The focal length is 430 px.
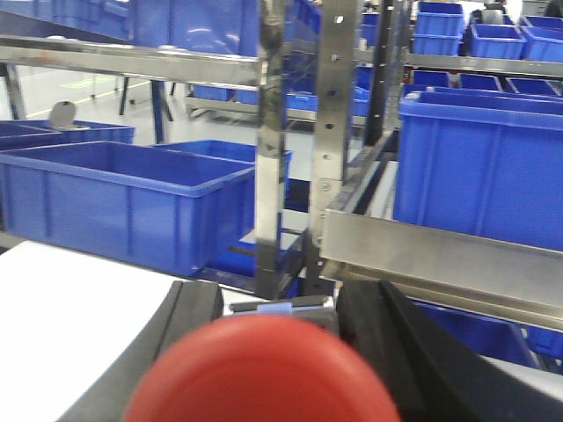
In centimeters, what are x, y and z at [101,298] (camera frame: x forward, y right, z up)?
(65.1, -26.8, -15.1)

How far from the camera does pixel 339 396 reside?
64 millimetres

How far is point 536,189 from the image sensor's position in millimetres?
492

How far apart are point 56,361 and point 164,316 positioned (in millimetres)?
538

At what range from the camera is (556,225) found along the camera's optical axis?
49.6cm

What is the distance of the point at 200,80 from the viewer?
65.2 centimetres

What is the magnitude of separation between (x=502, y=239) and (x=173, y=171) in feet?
2.646

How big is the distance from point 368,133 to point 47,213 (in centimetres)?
83.4

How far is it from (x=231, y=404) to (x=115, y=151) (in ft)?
3.869

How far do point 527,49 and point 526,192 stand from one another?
2.971m

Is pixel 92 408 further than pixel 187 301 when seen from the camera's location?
No

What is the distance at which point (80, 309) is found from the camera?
24.77 inches

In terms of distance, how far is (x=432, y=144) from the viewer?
510mm

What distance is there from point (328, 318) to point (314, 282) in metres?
0.671

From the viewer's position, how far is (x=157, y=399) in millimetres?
64

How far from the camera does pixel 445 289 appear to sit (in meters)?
0.552

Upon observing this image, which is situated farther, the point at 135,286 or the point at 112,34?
the point at 112,34

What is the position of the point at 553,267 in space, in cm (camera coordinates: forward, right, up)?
(49.8, 30.9, -8.0)

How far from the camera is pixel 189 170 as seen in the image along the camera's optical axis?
43.05 inches

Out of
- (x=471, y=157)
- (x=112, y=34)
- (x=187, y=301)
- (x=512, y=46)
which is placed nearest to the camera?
(x=187, y=301)

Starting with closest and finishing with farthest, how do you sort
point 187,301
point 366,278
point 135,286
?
1. point 187,301
2. point 366,278
3. point 135,286

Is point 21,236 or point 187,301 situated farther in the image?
point 21,236

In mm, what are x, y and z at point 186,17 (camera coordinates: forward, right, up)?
(1037, -227, 429)
